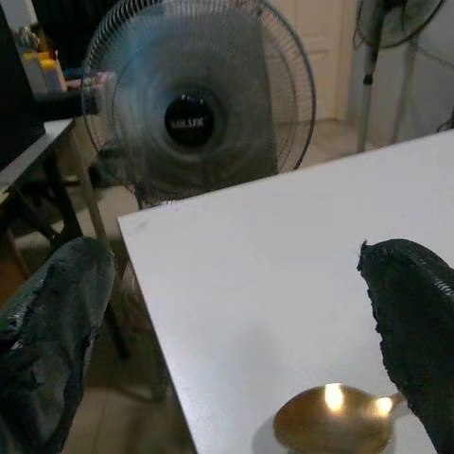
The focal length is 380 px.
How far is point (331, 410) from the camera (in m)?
0.196
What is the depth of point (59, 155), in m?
0.827
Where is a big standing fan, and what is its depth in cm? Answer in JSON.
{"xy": [197, 100], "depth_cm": 70.1}
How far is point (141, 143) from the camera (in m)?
0.774
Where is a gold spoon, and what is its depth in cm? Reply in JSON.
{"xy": [335, 416], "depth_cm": 19.3}
